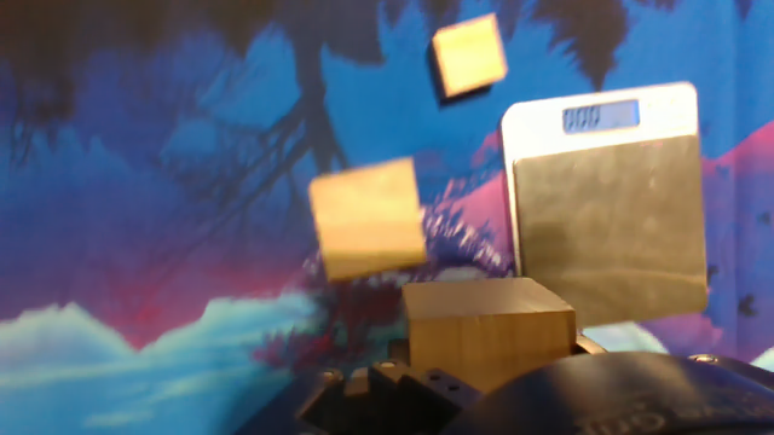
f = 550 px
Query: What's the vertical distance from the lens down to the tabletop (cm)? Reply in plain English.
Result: The camera is at 30.6 cm.
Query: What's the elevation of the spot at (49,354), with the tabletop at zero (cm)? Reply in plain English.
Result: It's 0.0 cm up.
